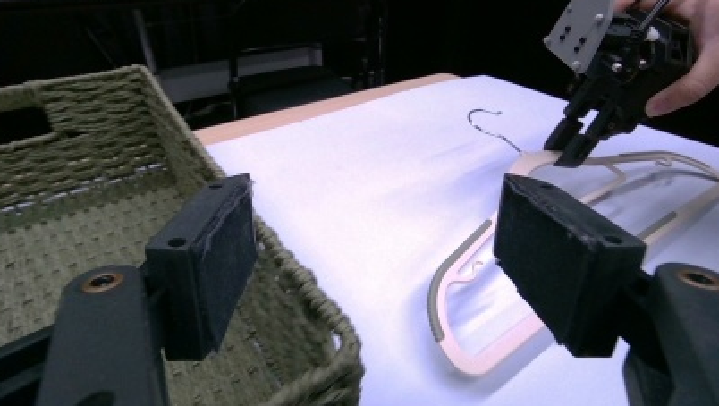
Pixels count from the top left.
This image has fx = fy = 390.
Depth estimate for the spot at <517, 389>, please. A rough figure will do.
Its depth is about 24 cm.
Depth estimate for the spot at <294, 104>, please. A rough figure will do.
Its depth is about 115 cm.
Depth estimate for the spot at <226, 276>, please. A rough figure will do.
Its depth is about 8 cm.
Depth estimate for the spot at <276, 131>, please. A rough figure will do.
Its depth is about 52 cm.
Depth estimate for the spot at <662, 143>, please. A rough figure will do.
Its depth is about 52 cm.
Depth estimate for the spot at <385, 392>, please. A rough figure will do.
Its depth is about 23 cm.
